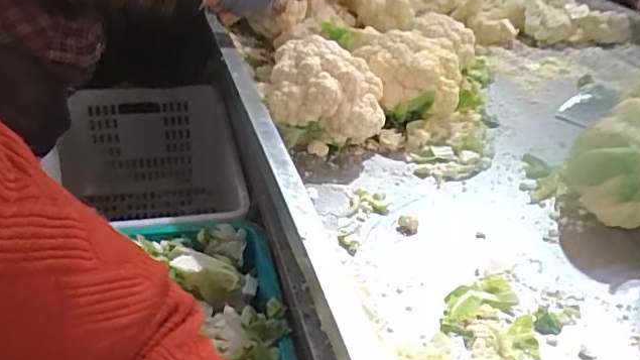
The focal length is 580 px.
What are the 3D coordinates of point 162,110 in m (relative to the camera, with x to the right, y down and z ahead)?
(-0.350, -0.155, 1.280)

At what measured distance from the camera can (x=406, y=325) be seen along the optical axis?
56.2 centimetres

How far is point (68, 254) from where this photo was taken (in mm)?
244

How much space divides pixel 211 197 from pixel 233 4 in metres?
0.485

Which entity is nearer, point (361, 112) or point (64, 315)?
point (64, 315)

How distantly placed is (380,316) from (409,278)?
0.245 ft

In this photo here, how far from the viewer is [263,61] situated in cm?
112.7

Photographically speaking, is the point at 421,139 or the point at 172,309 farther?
the point at 421,139

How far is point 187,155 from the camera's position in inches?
53.27

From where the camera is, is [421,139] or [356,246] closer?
[356,246]

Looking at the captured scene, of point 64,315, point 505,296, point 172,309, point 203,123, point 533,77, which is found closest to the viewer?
point 64,315

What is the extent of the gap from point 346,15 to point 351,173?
652mm

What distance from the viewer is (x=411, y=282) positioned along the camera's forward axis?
0.611 metres

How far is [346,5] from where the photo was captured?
4.552ft

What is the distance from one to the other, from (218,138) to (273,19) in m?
0.321

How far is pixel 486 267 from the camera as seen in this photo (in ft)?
2.099

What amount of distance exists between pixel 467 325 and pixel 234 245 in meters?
0.385

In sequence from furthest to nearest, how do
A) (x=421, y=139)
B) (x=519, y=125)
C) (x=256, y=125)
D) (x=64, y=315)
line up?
(x=519, y=125) → (x=421, y=139) → (x=256, y=125) → (x=64, y=315)

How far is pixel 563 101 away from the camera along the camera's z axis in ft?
3.552

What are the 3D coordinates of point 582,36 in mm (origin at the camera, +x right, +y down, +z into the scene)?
(621, -339, 1372)

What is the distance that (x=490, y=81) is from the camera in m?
1.128

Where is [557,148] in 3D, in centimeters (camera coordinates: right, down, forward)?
(38.4, -5.0, 93.4)

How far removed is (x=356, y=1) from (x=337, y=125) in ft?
2.056
